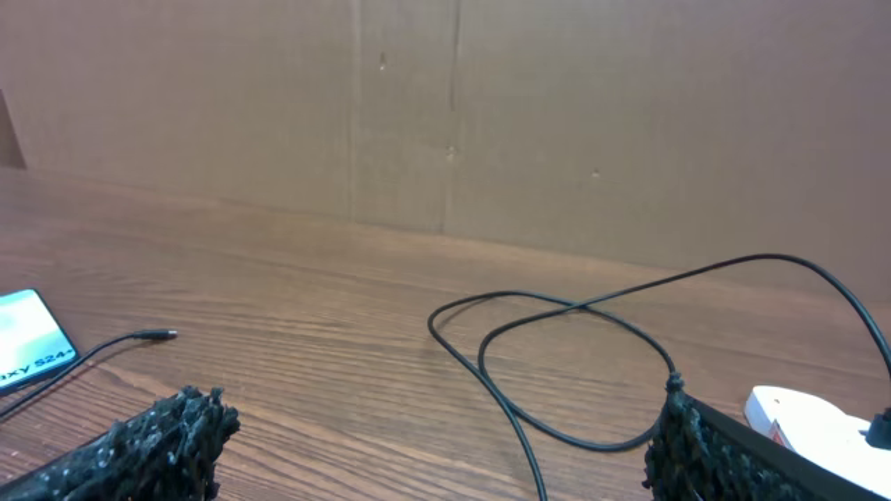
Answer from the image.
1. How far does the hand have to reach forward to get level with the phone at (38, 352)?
approx. 22.5 cm
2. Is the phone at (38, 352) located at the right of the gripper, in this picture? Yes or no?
no
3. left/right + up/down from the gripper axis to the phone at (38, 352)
left by 33.3 cm, down by 16.0 cm
